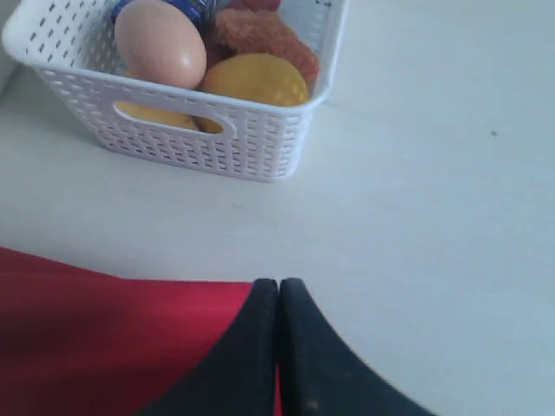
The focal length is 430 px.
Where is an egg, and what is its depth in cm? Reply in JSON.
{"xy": [159, 41], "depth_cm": 21.7}
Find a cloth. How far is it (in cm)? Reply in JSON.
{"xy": [104, 338], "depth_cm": 21.2}
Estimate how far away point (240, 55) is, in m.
0.24
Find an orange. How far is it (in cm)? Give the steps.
Position in the image: (255, 80)
Endpoints: (211, 68), (306, 86)
Size in the image = √((306 − 211)² + (86 − 68)²) = 97 px
Physical size ≈ 5.4 cm
Depth = focal length × physical size ÷ size in the image = 430 × 5.4 ÷ 97 = 23.9 cm
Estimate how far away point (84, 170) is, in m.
0.27
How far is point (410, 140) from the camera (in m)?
0.28
